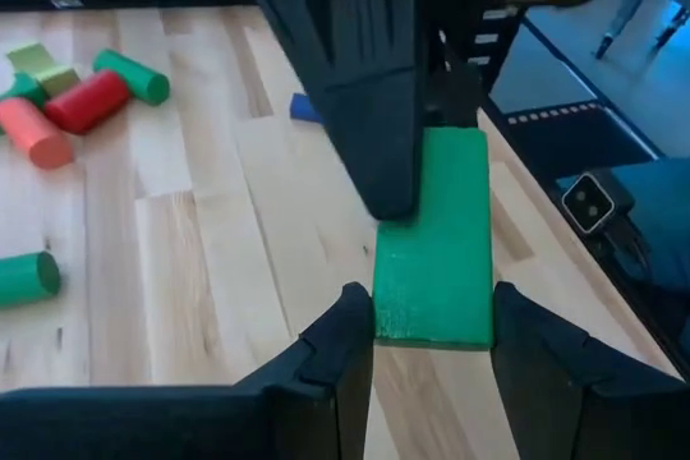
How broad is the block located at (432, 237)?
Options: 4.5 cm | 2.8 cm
2.8 cm

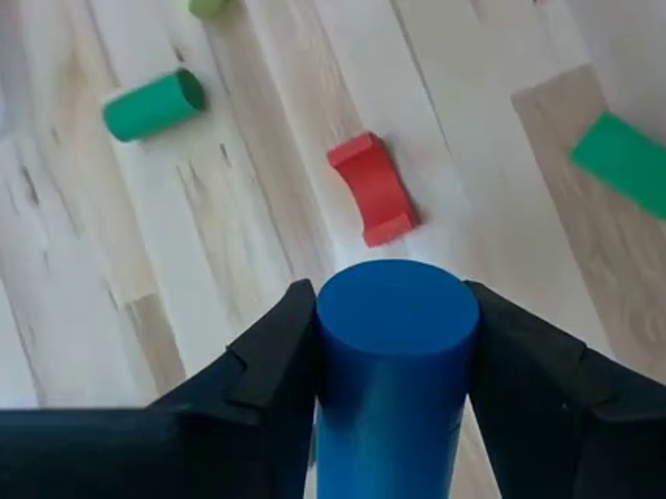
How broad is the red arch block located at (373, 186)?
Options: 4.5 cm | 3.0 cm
3.0 cm

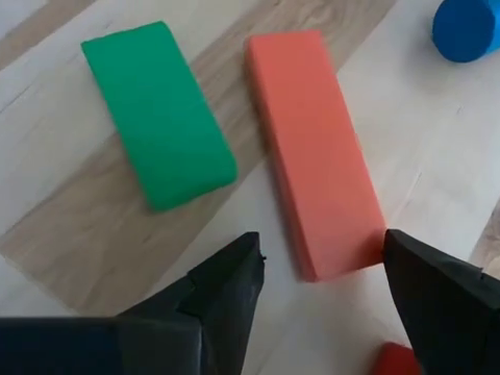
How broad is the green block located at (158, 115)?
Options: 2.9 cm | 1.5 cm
2.9 cm

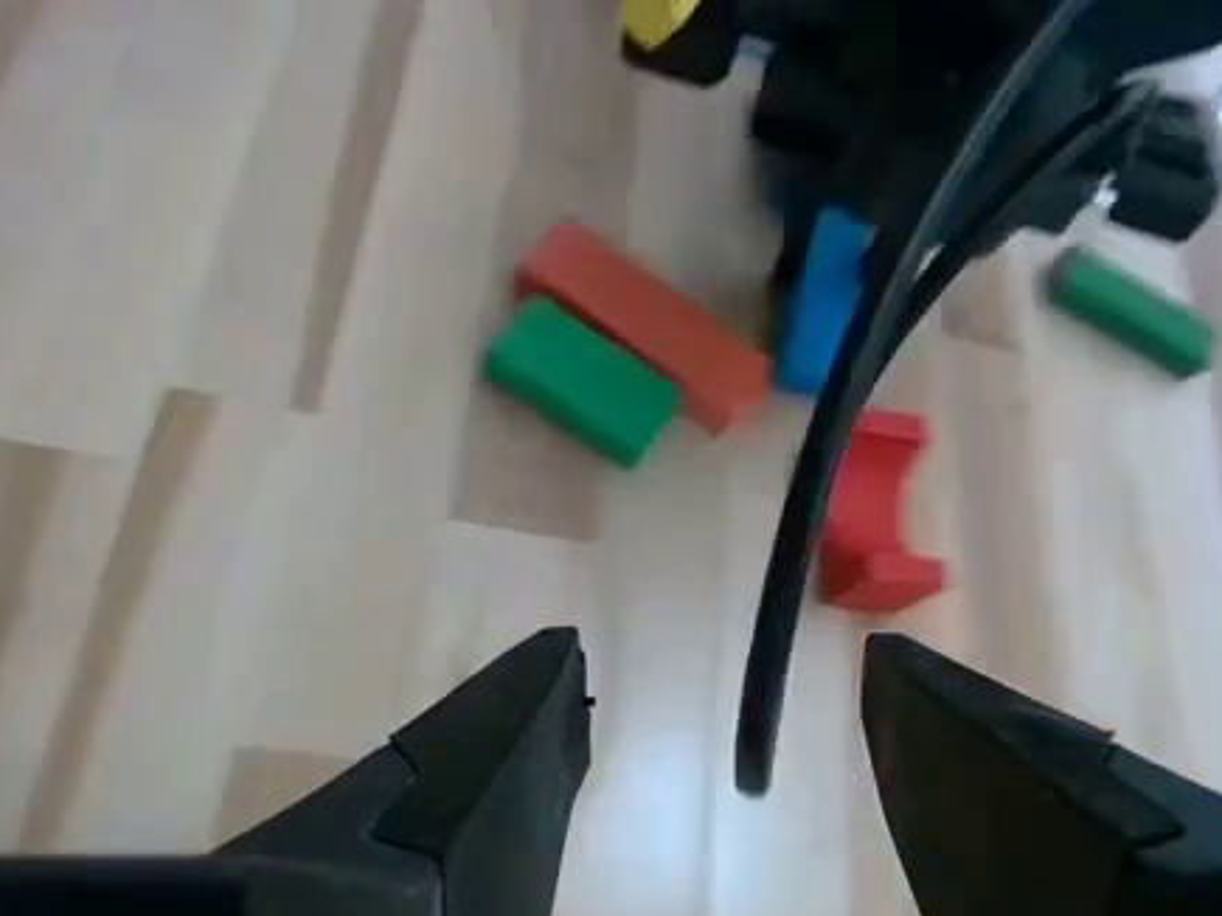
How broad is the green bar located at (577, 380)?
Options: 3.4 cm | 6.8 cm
3.4 cm

